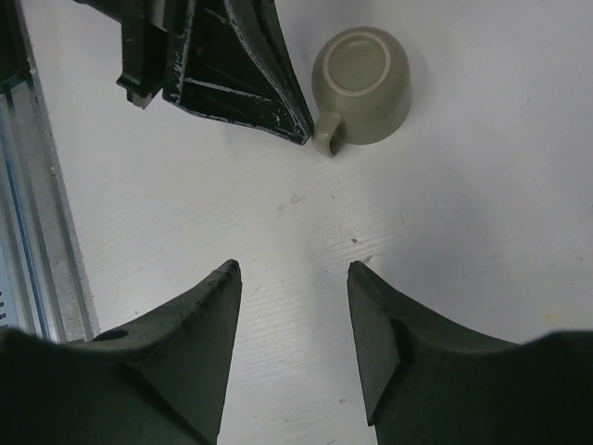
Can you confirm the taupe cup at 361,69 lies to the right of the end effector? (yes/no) yes
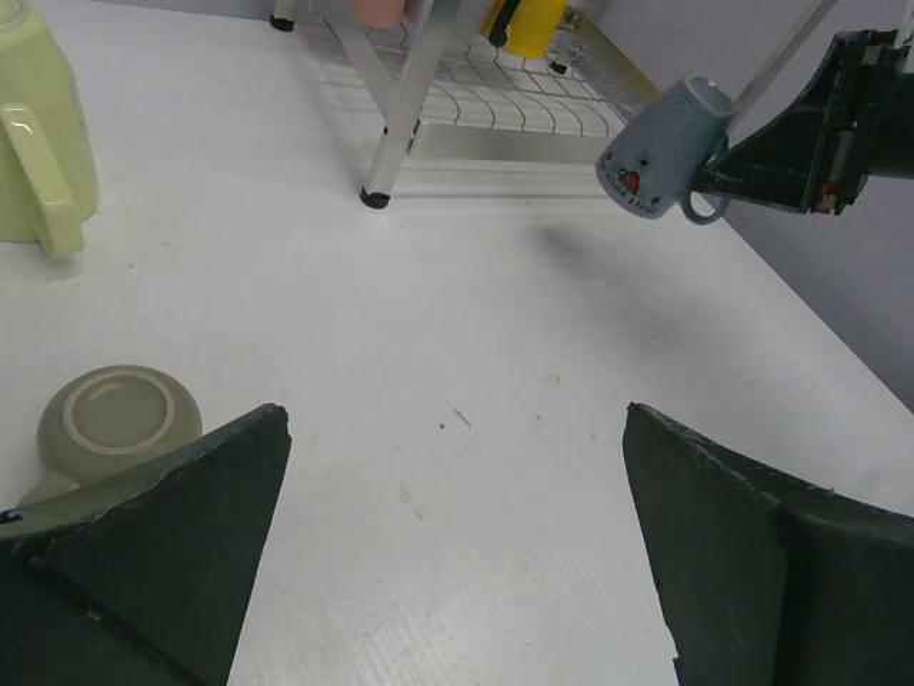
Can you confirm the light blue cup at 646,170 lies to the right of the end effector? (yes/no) yes
